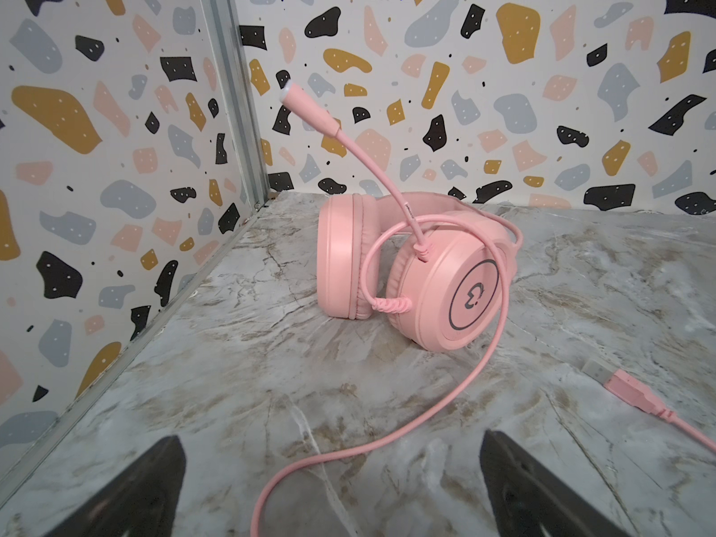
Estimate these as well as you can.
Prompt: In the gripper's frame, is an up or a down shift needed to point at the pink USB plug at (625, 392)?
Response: Down.

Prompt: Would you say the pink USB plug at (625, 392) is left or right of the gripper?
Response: Right.

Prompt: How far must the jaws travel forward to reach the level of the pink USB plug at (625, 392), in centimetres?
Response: ~8.7 centimetres.

